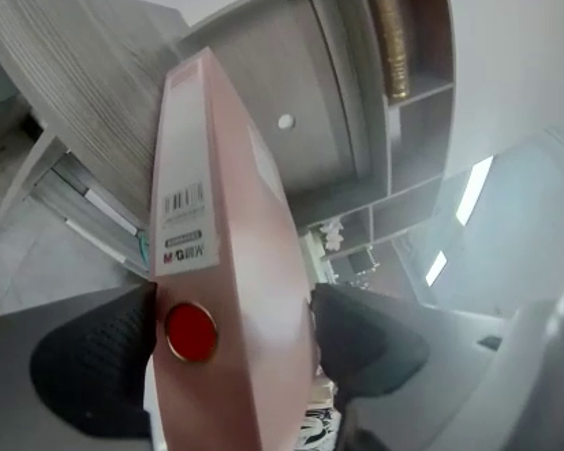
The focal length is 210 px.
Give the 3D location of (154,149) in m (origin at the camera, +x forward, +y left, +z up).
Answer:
(0.132, 0.098, 0.057)

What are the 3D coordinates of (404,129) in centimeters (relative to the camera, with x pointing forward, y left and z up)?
(60.7, -41.9, 29.7)

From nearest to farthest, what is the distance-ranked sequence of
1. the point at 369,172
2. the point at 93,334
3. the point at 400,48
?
the point at 93,334 < the point at 400,48 < the point at 369,172

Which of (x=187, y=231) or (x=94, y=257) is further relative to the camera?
(x=94, y=257)

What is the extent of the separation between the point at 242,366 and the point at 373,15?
0.48 m

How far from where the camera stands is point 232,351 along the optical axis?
0.227 ft

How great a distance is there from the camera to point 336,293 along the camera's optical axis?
0.274 ft

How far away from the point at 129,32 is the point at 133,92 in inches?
3.39

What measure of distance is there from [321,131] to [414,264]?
4840 millimetres

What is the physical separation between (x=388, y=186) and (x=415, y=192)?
336 mm

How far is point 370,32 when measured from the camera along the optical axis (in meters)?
0.28

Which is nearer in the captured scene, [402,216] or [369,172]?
[369,172]

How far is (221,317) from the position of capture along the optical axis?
74 millimetres

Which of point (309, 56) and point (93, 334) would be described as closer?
point (93, 334)

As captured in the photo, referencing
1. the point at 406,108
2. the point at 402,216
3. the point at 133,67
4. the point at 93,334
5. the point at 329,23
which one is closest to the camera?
the point at 93,334

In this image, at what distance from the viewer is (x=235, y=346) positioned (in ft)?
0.23

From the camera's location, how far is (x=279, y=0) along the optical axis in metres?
0.29

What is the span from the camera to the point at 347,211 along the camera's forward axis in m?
0.67

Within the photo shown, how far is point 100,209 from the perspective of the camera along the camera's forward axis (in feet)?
1.41

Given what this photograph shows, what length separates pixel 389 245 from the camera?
4.79 meters

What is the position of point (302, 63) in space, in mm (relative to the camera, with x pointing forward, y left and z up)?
(411, -67, 385)

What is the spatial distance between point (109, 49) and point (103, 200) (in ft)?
1.67

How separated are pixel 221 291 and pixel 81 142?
0.11 m
